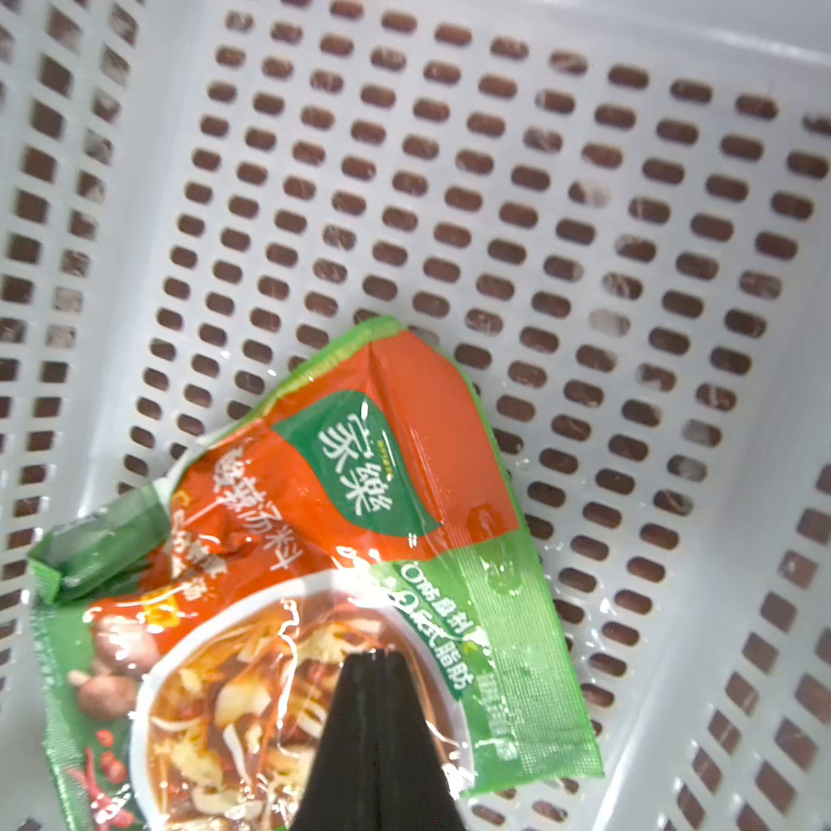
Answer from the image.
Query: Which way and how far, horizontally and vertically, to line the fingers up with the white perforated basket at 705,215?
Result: right 8.3 cm and up 7.6 cm
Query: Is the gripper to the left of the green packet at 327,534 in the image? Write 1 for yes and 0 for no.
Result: 0
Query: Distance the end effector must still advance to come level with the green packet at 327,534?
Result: 3.0 cm
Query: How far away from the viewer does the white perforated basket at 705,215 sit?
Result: 12.0 cm
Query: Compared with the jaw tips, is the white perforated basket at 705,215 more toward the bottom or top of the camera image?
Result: top
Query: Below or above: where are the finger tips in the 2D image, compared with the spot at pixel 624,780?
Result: above
